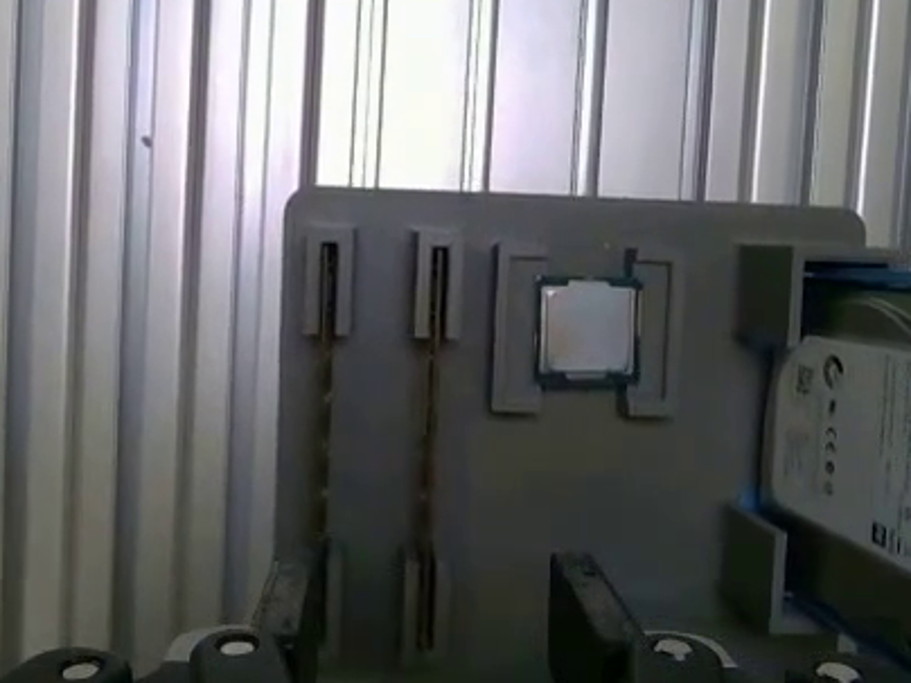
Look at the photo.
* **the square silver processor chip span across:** 3.4 cm
